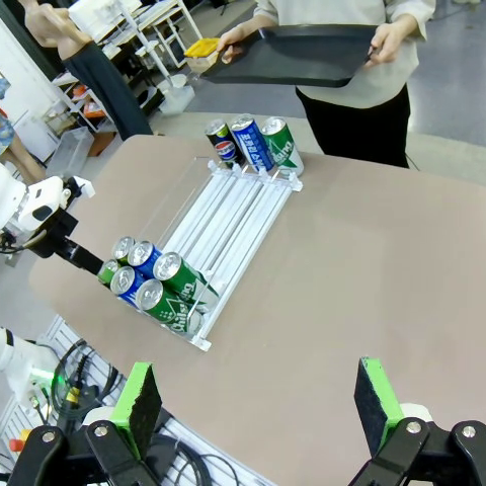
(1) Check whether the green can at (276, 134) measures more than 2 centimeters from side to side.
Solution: yes
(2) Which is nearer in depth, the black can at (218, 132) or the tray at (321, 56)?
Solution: The tray is the nearer one.
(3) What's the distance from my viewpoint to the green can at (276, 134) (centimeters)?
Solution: Depth: 66.7 centimeters.
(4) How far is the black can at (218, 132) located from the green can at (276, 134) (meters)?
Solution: The distance is about 0.160 meters.
